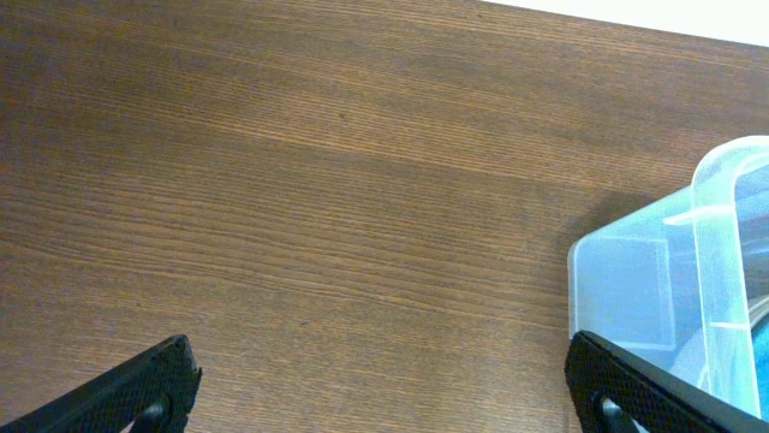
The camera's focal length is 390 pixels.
How far should I advance the hand so its fingertips are level with the container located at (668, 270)?
A: 34 cm
B: 16 cm
C: 4 cm
D: 8 cm
B
How far to the side of the end effector does the container lie?
A: right 20 cm
B: left 20 cm
A
